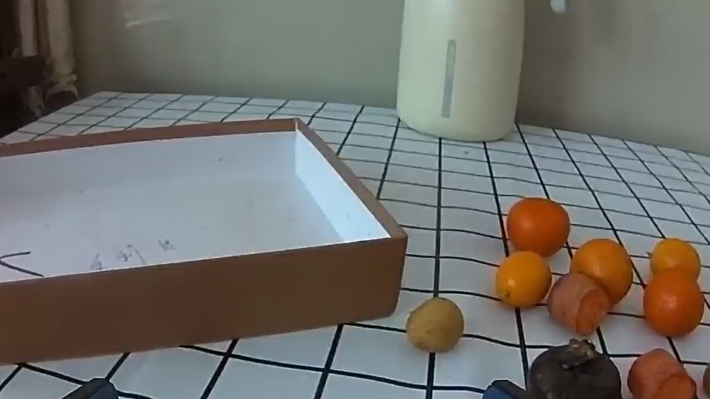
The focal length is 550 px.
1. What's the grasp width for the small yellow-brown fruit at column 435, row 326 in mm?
about 27 mm
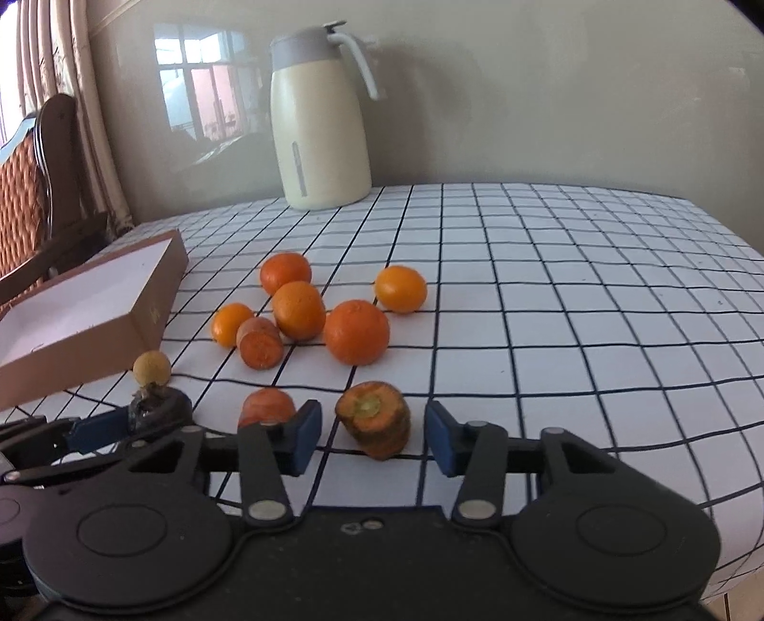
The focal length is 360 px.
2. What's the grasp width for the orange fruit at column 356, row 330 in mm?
about 38 mm
